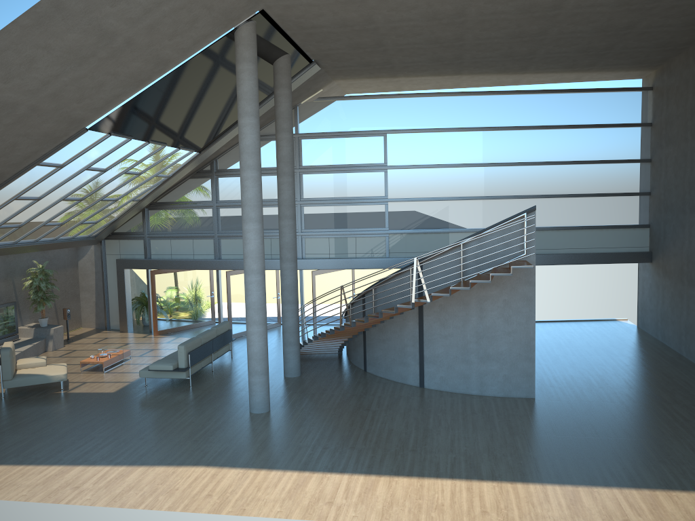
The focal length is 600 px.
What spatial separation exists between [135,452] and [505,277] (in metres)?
7.07

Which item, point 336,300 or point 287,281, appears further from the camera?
point 336,300

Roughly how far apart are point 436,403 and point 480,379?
3.46 feet

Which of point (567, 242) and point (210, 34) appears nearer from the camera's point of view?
point (210, 34)

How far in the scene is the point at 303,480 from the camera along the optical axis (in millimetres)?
8197

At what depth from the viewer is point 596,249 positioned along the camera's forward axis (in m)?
16.6

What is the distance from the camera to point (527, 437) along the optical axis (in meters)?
9.49

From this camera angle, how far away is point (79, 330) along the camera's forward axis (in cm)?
1909

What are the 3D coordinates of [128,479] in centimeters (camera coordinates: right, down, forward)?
(-304, 305, 835)

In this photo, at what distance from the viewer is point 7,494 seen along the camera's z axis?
26.2 ft

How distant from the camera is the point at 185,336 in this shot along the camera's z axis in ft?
58.3

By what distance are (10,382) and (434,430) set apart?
852 cm

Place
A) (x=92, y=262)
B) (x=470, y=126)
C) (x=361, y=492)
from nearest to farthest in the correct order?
(x=361, y=492) < (x=470, y=126) < (x=92, y=262)

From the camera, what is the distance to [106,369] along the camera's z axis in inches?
562

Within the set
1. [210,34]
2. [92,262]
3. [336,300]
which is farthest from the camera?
[92,262]

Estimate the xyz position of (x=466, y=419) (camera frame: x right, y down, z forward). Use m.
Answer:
(2.05, 2.74, 10.36)

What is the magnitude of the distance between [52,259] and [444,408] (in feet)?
43.0

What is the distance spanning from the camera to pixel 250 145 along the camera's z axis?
34.5ft

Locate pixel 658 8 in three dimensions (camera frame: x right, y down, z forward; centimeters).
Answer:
(560, -454, 1083)

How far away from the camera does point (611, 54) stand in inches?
558

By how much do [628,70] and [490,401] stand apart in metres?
10.1

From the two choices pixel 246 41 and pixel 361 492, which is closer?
pixel 361 492

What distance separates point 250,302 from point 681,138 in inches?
428
